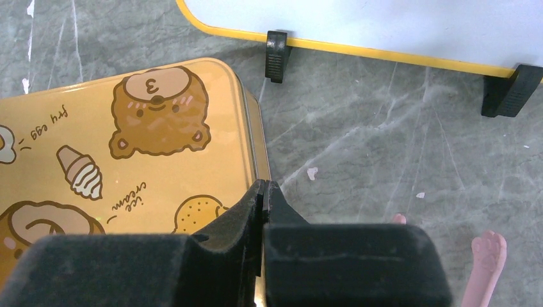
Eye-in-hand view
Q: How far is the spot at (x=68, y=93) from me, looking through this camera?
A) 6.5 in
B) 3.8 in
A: A) 6.5 in
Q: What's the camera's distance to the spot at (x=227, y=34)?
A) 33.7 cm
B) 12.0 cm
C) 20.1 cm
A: C) 20.1 cm
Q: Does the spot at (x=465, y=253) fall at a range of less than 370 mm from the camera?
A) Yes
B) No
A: A) Yes
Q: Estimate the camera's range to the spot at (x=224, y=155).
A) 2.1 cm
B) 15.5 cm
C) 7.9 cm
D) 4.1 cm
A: B) 15.5 cm
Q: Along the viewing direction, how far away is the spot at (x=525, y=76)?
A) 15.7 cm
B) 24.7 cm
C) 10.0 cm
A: A) 15.7 cm
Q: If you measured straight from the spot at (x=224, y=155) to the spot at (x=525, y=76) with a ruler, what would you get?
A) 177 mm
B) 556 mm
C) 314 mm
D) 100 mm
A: A) 177 mm
